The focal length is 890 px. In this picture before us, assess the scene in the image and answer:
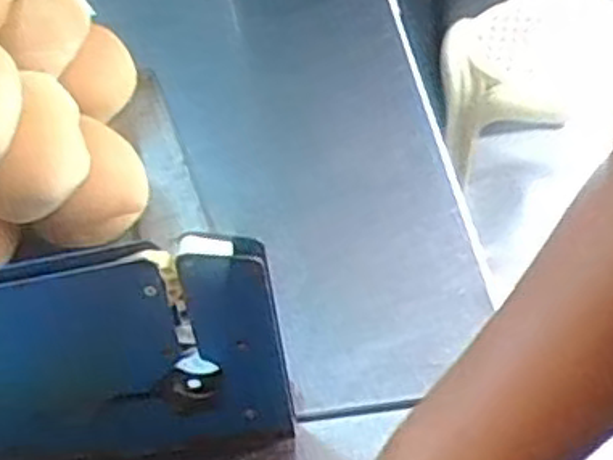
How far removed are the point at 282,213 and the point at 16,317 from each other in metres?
0.278

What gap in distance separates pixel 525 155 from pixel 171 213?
45.02 inches

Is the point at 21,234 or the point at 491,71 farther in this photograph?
the point at 491,71

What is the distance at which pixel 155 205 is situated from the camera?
66.4cm

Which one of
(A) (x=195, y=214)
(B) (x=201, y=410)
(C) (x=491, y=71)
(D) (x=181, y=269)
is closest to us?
(D) (x=181, y=269)

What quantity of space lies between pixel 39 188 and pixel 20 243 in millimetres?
56

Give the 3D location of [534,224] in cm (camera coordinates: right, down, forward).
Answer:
(40.4, -1.0, 160.1)

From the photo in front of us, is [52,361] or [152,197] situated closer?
[52,361]

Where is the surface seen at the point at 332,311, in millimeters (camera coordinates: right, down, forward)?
(17, 53, 587)

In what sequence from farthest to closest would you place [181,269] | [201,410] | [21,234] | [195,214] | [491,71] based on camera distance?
[491,71] > [195,214] > [21,234] > [201,410] > [181,269]

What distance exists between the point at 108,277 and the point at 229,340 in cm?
7.4

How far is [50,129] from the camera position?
1.899 feet

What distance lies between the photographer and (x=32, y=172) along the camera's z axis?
56.4 centimetres

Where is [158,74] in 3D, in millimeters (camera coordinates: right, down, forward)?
(-134, -140, 801)

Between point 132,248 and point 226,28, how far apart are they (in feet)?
1.771

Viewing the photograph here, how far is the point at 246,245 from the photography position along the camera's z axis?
431mm

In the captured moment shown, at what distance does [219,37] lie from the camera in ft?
2.967

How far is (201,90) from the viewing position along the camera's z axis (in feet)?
2.651

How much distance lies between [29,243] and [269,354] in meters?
0.228

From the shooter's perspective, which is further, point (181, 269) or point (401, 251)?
point (401, 251)

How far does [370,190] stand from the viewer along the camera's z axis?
2.217 feet

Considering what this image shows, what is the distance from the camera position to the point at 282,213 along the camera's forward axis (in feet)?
2.234

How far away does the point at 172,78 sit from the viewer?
80.6 cm
